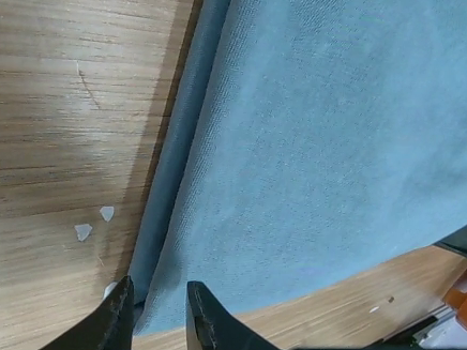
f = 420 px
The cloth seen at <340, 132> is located 8.7 centimetres from the end effector's fingertips.
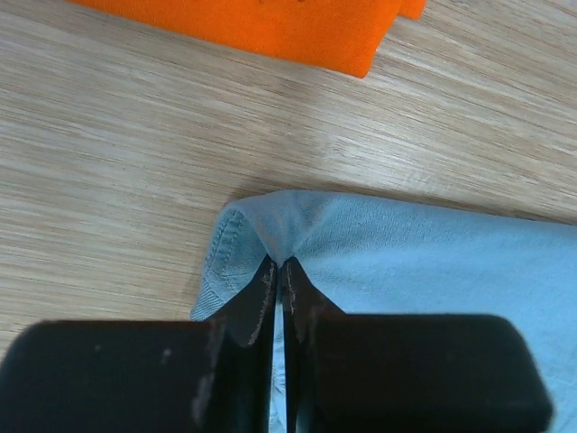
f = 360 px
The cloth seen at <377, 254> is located 4.3 centimetres from the end effector's fingertips.
